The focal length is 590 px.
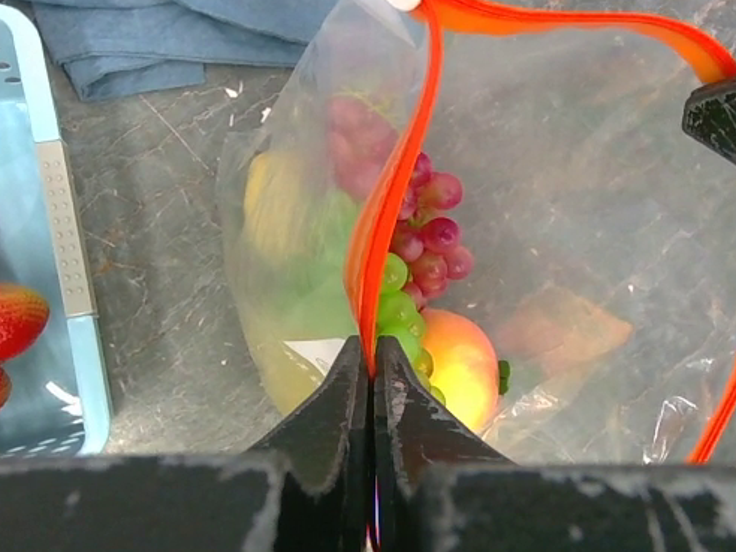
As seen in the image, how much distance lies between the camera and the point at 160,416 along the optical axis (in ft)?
1.103

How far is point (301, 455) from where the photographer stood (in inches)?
3.09

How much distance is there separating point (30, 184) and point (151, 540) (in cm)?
35.4

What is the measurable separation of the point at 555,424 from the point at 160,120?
31.8cm

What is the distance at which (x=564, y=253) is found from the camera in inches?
15.79

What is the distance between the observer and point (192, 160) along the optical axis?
352 mm

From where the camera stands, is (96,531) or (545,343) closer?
(96,531)

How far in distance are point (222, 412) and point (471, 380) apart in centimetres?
15.0

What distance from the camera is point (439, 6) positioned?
0.134 m

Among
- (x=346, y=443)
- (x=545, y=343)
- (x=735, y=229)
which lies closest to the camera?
(x=346, y=443)

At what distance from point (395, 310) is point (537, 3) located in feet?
0.937

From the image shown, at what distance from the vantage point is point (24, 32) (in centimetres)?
25.9

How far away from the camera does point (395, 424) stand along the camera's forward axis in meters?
0.090

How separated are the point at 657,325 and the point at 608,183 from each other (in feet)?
0.355

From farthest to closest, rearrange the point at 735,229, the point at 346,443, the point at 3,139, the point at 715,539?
the point at 735,229 → the point at 3,139 → the point at 346,443 → the point at 715,539

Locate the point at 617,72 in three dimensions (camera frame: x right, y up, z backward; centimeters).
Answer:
(18.4, 15.0, -42.4)

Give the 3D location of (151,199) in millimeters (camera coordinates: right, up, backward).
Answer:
(-127, 45, -345)

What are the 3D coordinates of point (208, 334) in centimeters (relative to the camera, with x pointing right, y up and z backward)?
(-9.4, -3.4, -34.6)

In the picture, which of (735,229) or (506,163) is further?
(735,229)

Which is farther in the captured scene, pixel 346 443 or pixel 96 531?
pixel 346 443

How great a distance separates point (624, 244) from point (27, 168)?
0.386 meters

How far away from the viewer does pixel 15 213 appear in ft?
1.072

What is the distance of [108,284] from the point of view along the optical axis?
13.24 inches
